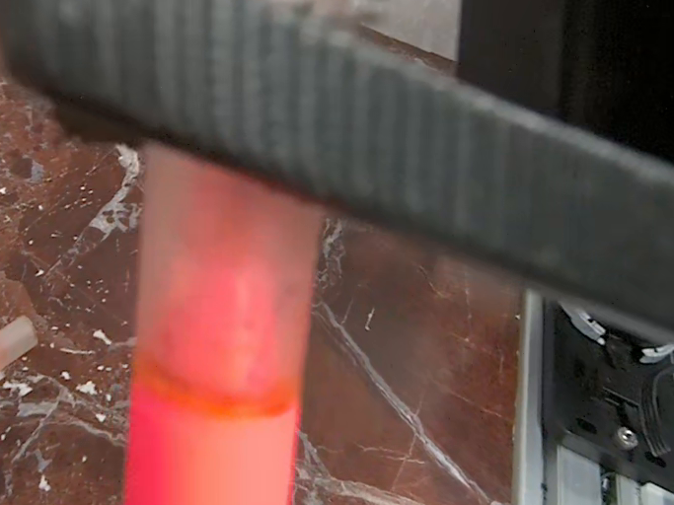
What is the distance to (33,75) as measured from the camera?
3.8 centimetres

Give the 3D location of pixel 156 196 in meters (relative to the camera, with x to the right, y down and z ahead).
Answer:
(-0.014, -0.004, 0.049)

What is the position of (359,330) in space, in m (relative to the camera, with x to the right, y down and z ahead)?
(0.008, 0.040, 0.387)

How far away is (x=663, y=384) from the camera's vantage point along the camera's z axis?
0.427 m

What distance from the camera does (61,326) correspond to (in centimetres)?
31.5

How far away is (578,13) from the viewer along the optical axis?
78mm

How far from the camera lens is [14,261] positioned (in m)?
0.327

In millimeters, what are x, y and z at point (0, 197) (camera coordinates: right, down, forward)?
(-194, -29, 349)

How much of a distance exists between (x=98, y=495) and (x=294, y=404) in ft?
0.833

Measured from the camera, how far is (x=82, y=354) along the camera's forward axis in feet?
1.018

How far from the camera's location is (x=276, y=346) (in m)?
0.052

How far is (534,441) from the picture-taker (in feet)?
1.251

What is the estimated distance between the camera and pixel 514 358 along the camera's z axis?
16.40 inches
